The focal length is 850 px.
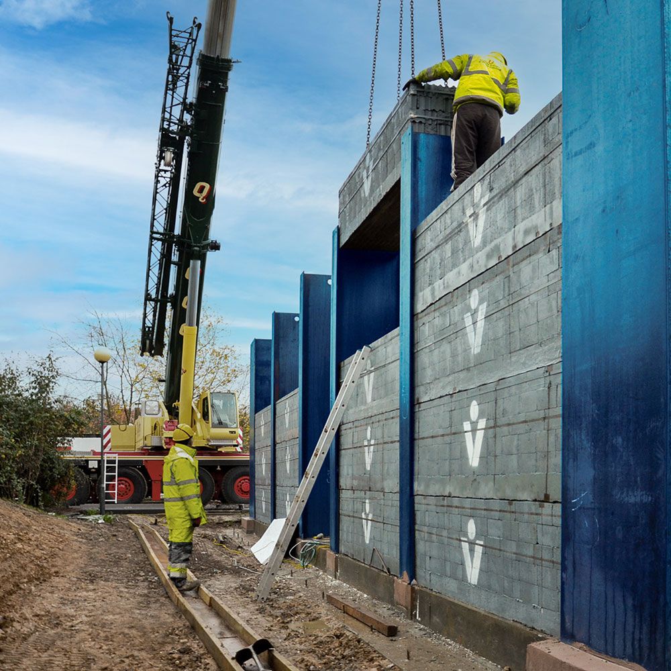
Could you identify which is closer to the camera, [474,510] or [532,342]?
[532,342]

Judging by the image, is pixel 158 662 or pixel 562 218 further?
pixel 158 662

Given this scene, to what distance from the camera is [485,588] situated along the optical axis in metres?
5.78

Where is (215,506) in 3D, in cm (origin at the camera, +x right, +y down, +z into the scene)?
(-356, 508, 2525)

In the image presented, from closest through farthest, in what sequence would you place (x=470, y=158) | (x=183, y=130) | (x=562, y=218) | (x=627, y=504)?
1. (x=627, y=504)
2. (x=562, y=218)
3. (x=470, y=158)
4. (x=183, y=130)

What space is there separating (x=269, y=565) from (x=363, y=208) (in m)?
4.13

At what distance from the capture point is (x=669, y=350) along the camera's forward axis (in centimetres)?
351

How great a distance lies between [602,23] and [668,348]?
169cm

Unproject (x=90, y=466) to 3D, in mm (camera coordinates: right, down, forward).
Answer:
(-7278, 3904, 25266)

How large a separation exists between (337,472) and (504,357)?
5.32 m

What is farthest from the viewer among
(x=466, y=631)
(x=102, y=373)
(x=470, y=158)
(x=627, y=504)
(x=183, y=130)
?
(x=102, y=373)

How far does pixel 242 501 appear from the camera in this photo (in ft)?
83.9

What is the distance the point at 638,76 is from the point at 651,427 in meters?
1.57

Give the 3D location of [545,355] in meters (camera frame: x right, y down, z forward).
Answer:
(1.22, 0.12, 4.95)

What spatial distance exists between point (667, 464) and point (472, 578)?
9.28 feet

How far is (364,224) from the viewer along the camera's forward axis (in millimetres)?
9938

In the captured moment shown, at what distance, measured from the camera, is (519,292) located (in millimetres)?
5375

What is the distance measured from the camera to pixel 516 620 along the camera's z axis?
526 centimetres

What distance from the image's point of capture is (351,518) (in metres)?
9.73

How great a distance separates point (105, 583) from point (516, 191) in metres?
7.32

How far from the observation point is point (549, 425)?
488 cm

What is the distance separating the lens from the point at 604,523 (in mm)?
3889

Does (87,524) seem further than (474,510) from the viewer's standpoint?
Yes
